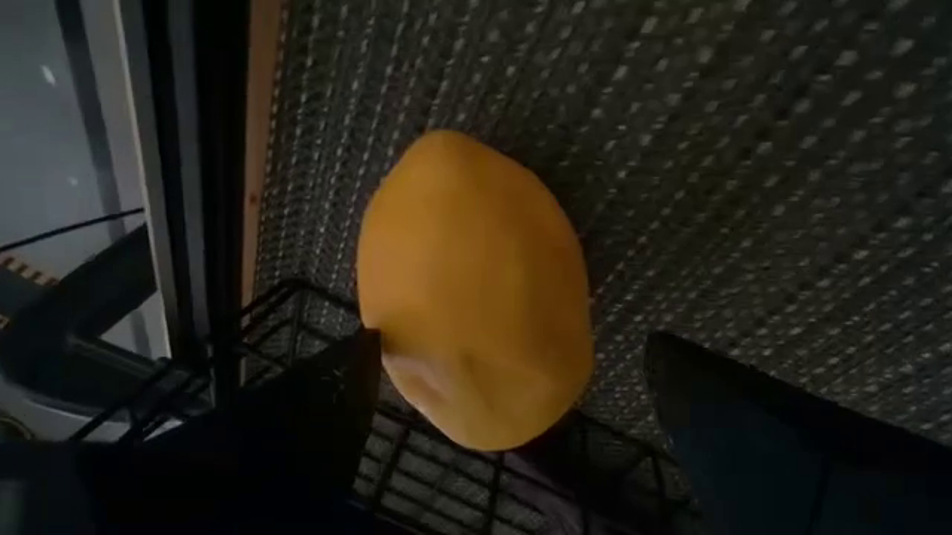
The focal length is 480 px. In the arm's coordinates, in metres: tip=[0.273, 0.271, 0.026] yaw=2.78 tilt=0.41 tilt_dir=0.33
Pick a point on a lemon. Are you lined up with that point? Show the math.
Lemon: at (476, 290)
Where the gripper would land: (523, 355)
Error right in the image ≈ -0.011 m
Error up in the image ≈ 0.015 m
Image right, in the arm's axes = (cos(yaw), sin(yaw)) = (cos(2.78), sin(2.78)) = (-0.935, 0.354)
Image up, in the arm's axes = (-sin(yaw), cos(yaw)) = (-0.354, -0.935)
Move = error right * image right + error up * image up = -0.011 * (-0.935, 0.354) + 0.015 * (-0.354, -0.935) = (0.005, -0.018) m
Goal = tip + move = (0.273, 0.271) + (0.005, -0.018) = (0.278, 0.253) m
Distance to move = sqrt(0.005^2 + (-0.018)^2) = 0.019 m
Lined up (within 0.02 m)? 0.019 < 0.02, so yes
